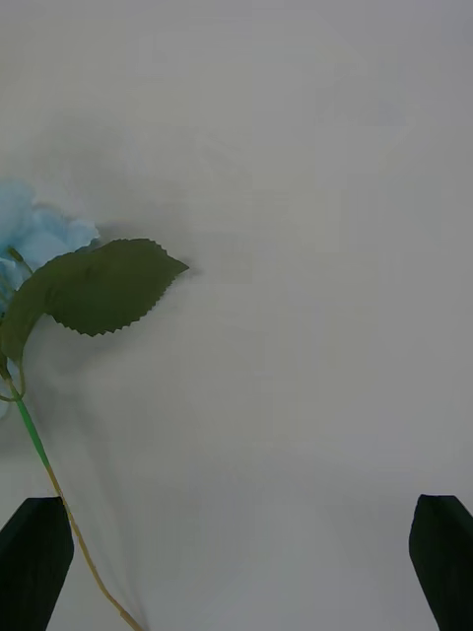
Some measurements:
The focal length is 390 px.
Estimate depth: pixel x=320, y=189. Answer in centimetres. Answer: 19.5 cm
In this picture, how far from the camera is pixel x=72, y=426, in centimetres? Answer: 25.7 cm
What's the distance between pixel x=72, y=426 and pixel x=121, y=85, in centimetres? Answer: 21.1 cm
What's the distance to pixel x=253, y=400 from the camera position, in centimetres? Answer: 22.3 cm
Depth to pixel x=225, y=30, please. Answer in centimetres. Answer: 19.4 cm
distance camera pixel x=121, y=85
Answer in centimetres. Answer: 21.1 cm
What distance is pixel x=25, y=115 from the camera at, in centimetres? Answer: 22.8 cm
